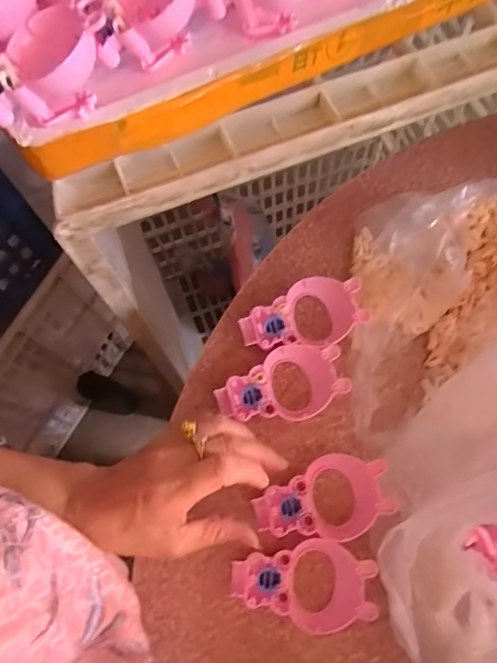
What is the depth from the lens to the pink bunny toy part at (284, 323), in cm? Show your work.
Opposite edges: (238, 321), (364, 313)
Physical size across the view ≈ 10.6 cm
Size in pixels = √((364 − 238)² + (321 − 313)²) = 126 px
Focal length ≈ 440 px
Depth = focal length × physical size / size in pixels = 440 × 10.6 / 126 = 37.0 cm
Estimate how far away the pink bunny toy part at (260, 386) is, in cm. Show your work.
Opposite edges: (214, 392), (340, 355)
Physical size across the view ≈ 10.5 cm
Size in pixels = √((340 − 214)² + (392 − 355)²) = 131 px
Depth = focal length × physical size / size in pixels = 440 × 10.5 / 131 = 35.3 cm
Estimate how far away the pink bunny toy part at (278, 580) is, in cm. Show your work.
Opposite edges: (231, 579), (377, 573)
Physical size across the view ≈ 10.8 cm
Size in pixels = √((377 − 231)² + (579 − 573)²) = 146 px
Depth = focal length × physical size / size in pixels = 440 × 10.8 / 146 = 32.5 cm
